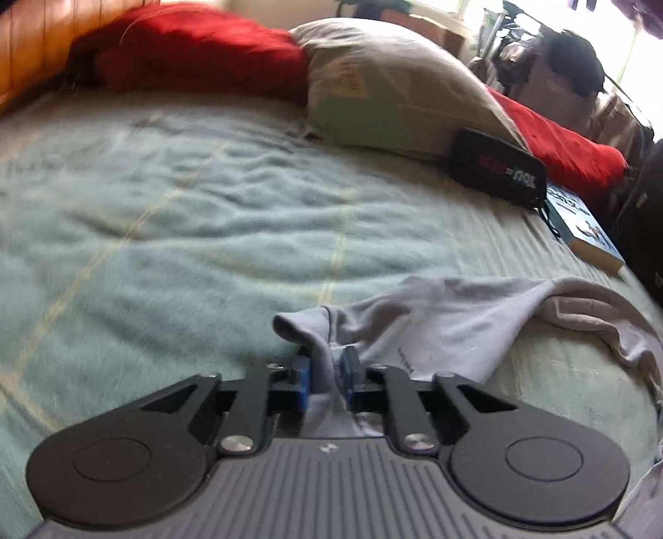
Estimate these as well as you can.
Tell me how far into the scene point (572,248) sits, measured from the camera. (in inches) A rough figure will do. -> 16 inches
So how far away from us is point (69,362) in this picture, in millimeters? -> 122 millimeters
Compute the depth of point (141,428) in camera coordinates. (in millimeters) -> 58 millimeters
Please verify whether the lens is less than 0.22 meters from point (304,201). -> No
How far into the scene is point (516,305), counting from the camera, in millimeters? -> 208 millimeters
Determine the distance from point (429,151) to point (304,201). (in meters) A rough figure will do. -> 0.27 meters
